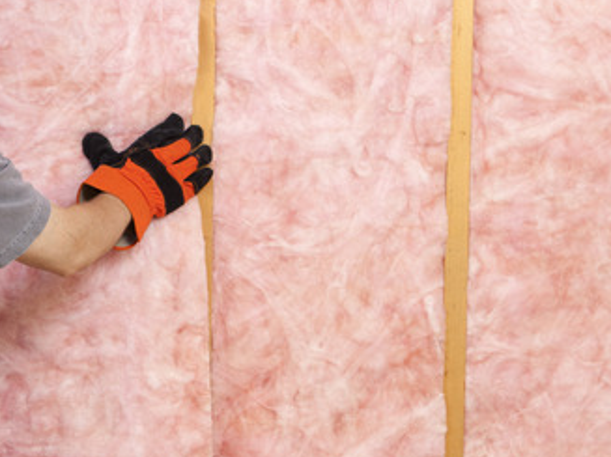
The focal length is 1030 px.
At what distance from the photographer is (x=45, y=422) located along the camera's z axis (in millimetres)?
2263

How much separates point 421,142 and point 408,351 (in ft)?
1.66

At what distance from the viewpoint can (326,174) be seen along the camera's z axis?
2508 millimetres

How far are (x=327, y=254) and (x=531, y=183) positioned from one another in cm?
52

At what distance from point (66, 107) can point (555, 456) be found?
1457mm

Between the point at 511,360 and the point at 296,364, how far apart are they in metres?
0.53

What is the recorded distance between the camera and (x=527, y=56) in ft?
8.50

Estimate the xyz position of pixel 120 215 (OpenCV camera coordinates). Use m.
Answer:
(-0.37, -0.03, 2.05)

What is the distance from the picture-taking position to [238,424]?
249 cm

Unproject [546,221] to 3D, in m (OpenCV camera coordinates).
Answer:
(0.57, -0.02, 2.61)

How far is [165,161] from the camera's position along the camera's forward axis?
2225mm

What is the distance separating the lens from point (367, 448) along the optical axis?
2.54 metres

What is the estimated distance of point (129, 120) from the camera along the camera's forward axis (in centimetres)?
232

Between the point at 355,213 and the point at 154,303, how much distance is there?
0.55 metres

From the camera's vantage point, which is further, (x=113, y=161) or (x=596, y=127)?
(x=596, y=127)

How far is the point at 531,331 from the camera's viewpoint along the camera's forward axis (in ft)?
8.57

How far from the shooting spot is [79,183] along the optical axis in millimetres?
2284

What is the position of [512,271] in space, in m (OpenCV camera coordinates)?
(0.49, 0.11, 2.60)

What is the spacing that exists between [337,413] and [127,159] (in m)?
0.82
